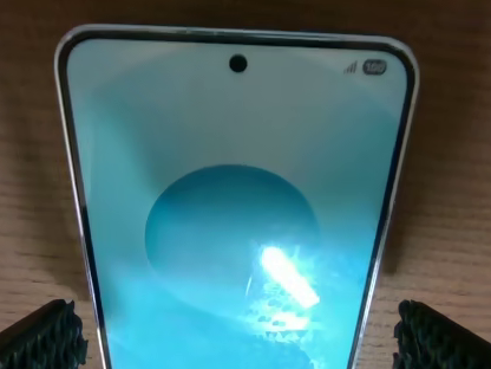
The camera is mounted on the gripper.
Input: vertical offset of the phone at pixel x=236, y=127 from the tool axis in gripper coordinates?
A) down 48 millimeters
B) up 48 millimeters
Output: B) up 48 millimeters
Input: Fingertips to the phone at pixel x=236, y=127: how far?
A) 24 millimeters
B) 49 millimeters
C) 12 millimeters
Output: B) 49 millimeters
